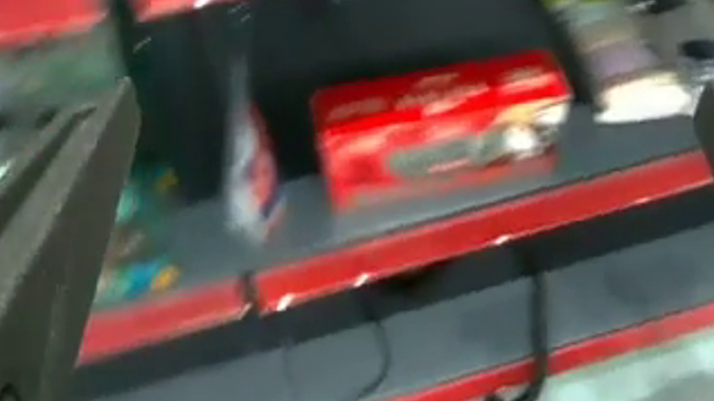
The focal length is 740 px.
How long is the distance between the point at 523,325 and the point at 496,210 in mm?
397

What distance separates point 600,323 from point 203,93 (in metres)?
0.678

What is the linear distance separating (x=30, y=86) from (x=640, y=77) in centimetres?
61.6

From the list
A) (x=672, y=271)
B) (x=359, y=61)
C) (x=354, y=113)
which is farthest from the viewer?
(x=672, y=271)

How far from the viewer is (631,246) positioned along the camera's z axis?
1168mm

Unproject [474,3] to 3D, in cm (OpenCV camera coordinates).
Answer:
(14.5, -24.1, 88.4)

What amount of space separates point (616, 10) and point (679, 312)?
1.676 feet

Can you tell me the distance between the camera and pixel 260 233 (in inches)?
29.02

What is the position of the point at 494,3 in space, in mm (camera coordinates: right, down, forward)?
(172, -243, 894)

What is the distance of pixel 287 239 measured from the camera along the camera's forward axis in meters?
0.748

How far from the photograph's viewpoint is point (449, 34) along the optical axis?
91.6 cm

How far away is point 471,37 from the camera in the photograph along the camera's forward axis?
36.65 inches

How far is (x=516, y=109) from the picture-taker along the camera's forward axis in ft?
2.264

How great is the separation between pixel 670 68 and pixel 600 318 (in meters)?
0.456

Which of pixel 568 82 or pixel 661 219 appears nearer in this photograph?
pixel 568 82

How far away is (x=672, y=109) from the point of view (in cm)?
80.6

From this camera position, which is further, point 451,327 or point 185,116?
point 451,327

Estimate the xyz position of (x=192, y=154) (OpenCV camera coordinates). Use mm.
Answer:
(-176, -51, 803)

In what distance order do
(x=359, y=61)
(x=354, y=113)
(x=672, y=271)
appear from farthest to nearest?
(x=672, y=271), (x=359, y=61), (x=354, y=113)

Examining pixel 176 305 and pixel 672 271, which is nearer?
pixel 176 305

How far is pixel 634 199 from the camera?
815mm

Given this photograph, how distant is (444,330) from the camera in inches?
42.84

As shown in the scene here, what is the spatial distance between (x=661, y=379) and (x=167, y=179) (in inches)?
34.11
